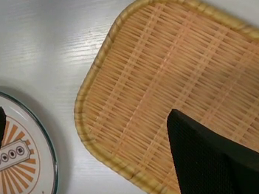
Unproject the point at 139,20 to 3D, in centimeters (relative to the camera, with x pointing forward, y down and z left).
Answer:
(29.5, -7.9, -1.0)

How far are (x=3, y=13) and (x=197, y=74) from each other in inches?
9.67

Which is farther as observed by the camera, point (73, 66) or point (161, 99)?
point (73, 66)

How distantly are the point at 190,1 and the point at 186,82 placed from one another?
0.08 m

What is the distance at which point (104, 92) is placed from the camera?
0.32 meters

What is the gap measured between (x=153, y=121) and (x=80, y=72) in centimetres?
10.2

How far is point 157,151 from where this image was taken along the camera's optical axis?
0.32m

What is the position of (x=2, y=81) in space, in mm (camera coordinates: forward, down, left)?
(363, -20, 166)

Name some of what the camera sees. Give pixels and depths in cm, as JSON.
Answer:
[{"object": "orange-and-white plate", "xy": [1, 168], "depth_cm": 38.2}, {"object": "woven plate", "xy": [193, 87], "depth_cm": 30.6}]

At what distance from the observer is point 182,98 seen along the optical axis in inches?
12.26

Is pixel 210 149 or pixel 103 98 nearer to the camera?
pixel 210 149

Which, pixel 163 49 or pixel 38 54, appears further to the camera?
pixel 38 54

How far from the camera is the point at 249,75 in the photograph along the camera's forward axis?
0.29m

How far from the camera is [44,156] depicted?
0.36 m

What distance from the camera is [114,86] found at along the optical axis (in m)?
0.32

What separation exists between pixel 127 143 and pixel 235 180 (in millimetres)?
250

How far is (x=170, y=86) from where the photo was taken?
0.31 metres

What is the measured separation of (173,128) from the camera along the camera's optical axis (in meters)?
0.14
